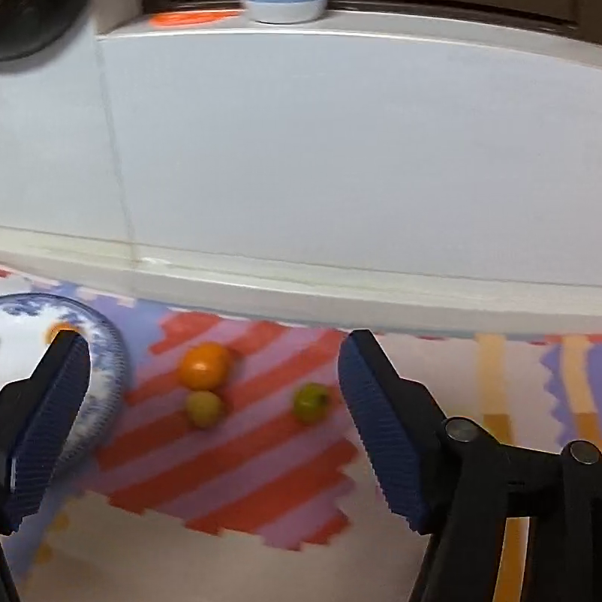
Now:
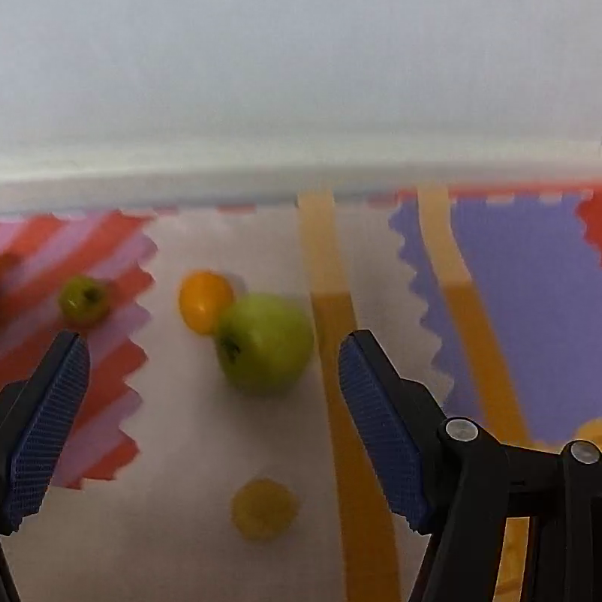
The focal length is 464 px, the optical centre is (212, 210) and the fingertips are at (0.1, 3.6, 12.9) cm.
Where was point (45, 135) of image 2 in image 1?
[279, 252]
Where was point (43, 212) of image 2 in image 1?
[268, 318]
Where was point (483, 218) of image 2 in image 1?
out of view
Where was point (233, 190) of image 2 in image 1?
[433, 325]
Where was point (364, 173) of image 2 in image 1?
[530, 319]
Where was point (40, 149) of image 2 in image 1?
[277, 265]
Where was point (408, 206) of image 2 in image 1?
[556, 348]
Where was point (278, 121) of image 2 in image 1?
[476, 273]
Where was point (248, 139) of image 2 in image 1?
[450, 285]
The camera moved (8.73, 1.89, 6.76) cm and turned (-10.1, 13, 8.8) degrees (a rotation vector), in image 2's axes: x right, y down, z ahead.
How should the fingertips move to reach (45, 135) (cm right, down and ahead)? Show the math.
Match in image 1: (279, 252)
Lens distortion: too large to triangulate
Depth ≈ 29.6 cm
Right of the camera ≈ -11.3 cm
Down from the camera ≈ -5.1 cm
From the fingertips = (right, down, depth) − fingertips = (-11.3, -5.1, 29.6) − (0.1, 3.6, 12.9) = (-11.4, -8.7, 16.7) cm
Would closing now pinch that exact spot? no
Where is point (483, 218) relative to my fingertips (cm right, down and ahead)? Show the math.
Match in image 1: out of view, so can't triangulate
Depth ≈ 28.8 cm
Right of the camera ≈ 19.1 cm
Down from the camera ≈ 0.6 cm
From the fingertips = (right, down, depth) − fingertips = (19.1, 0.6, 28.8) − (0.1, 3.6, 12.9) = (19.0, -3.0, 15.9) cm
Would closing now pinch that exact spot? no
